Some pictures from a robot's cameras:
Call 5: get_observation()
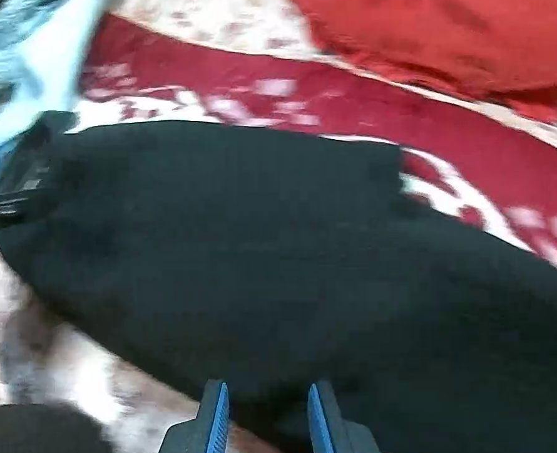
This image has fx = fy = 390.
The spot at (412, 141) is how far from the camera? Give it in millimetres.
Close to 241 mm.
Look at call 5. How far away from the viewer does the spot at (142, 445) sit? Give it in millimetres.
Depth: 157 mm.
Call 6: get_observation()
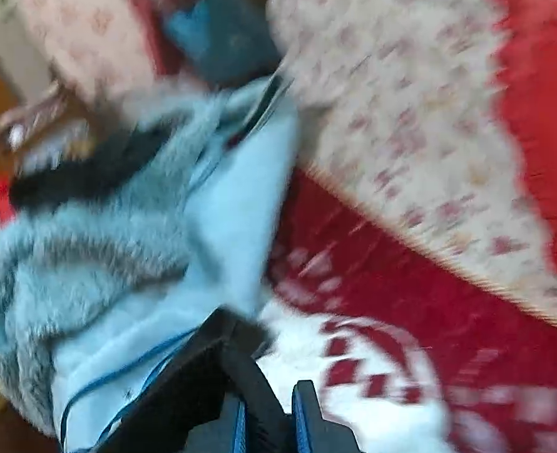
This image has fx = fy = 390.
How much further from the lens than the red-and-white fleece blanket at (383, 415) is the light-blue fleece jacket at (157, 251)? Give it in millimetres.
It's 124 mm deeper.
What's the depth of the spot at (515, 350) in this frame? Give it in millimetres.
225 mm from the camera.
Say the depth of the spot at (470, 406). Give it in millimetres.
Somewhere near 203 mm.
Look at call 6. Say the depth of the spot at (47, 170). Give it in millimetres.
376 mm, roughly.
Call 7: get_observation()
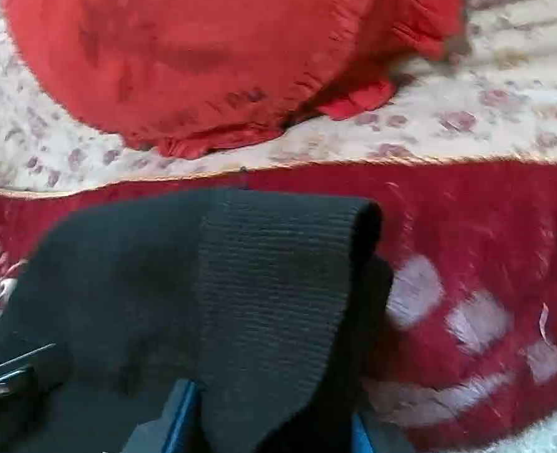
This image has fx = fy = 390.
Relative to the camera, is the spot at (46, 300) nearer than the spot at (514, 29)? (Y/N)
Y
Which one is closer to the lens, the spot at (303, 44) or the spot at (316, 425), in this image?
The spot at (316, 425) is closest.
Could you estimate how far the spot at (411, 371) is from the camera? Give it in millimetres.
119 mm or so.
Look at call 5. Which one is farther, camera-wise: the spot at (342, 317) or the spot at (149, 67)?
The spot at (149, 67) is the more distant one.
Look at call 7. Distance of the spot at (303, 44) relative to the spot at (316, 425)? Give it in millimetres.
About 225 mm.
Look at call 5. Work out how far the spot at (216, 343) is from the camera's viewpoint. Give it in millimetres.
It's 157 mm away.
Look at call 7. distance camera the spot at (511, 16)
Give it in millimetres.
It's 220 mm away.
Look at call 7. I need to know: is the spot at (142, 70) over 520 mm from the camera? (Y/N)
N
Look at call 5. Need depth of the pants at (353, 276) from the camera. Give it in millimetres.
Roughly 155 mm from the viewpoint.
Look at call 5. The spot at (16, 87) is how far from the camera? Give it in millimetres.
Around 385 mm.
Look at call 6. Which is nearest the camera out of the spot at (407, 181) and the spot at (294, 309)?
The spot at (294, 309) sits closer.
